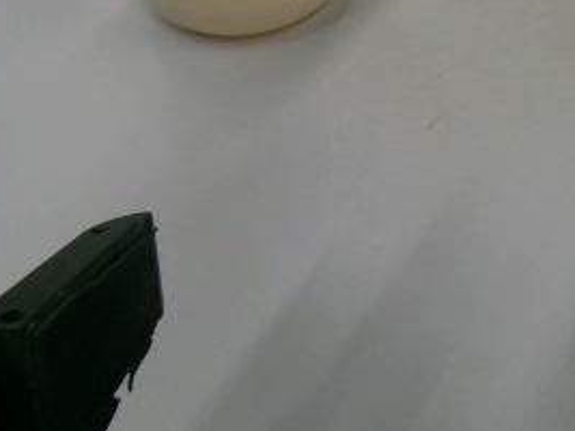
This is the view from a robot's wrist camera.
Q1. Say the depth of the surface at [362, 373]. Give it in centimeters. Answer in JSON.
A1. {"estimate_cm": 13}

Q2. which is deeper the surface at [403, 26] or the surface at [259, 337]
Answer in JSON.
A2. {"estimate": "surface at [403, 26]"}

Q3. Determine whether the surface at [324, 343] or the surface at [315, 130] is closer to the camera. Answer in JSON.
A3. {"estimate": "surface at [324, 343]"}

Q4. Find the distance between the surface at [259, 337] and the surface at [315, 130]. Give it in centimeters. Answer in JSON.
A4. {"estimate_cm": 8}

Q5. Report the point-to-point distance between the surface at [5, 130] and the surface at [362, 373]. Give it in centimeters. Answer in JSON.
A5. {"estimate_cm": 17}

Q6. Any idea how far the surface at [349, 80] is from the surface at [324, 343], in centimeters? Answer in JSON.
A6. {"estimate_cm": 11}

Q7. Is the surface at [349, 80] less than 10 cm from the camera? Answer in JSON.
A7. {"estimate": false}

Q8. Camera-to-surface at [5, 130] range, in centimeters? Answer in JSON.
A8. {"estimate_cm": 20}

